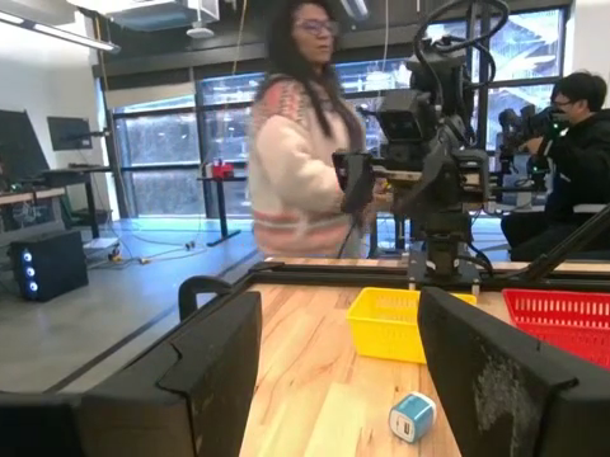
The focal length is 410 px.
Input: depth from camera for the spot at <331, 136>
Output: 1126 millimeters
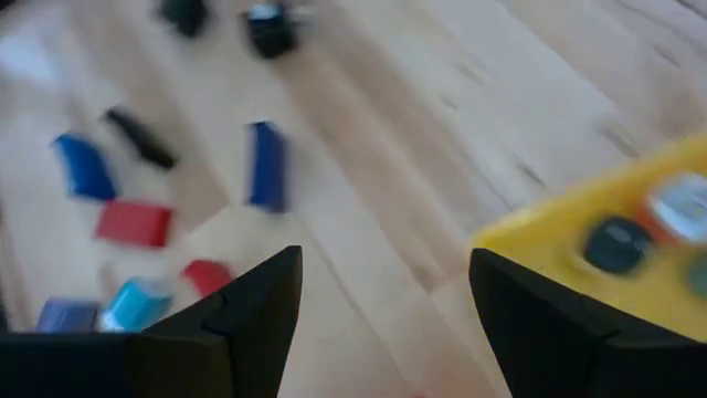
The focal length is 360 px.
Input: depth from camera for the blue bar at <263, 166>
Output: 254 millimeters
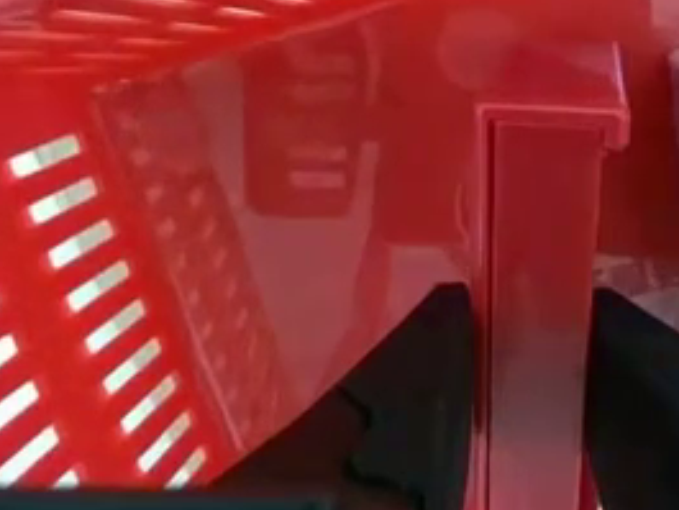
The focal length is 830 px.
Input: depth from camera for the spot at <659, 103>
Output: 119 millimeters
